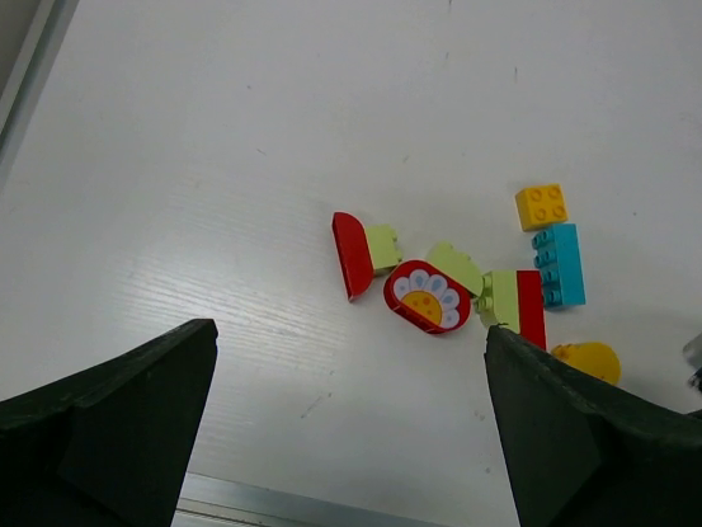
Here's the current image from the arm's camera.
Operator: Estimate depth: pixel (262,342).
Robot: It's roughly 0.370 m from the lens.
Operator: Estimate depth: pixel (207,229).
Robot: It's roughly 0.383 m from the lens.
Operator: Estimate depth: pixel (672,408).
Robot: It's roughly 0.388 m from the lens.
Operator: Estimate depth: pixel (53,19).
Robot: It's roughly 0.411 m from the lens.
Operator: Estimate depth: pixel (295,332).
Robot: It's roughly 0.374 m from the lens.
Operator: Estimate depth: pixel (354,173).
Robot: It's roughly 0.403 m from the lens.
